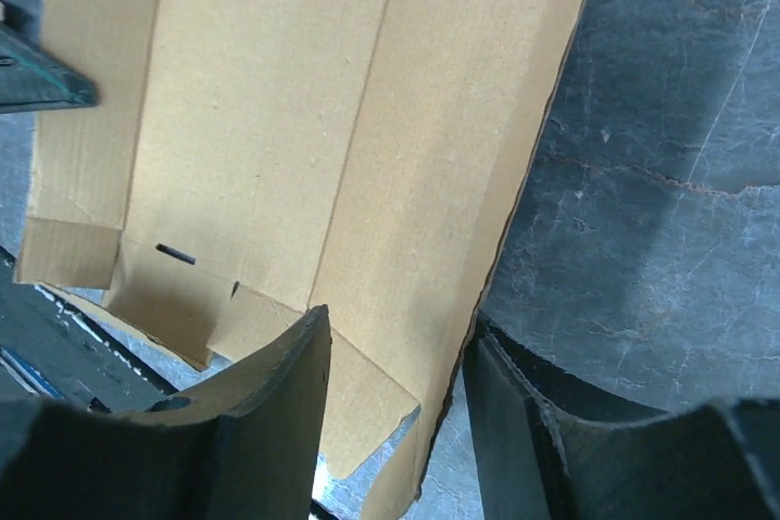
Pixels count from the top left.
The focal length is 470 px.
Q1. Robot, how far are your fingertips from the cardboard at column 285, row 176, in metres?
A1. 0.120

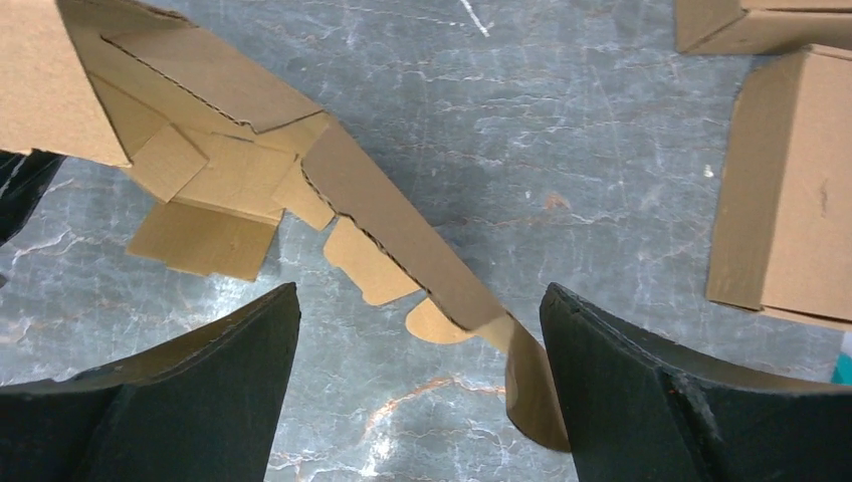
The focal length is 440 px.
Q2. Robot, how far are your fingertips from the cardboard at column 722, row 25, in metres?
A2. 0.292

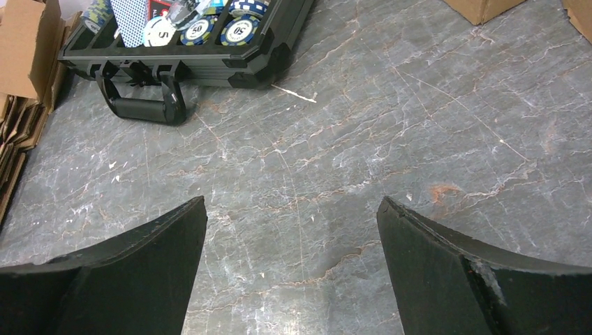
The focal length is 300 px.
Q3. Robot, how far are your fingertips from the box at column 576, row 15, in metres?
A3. 0.253

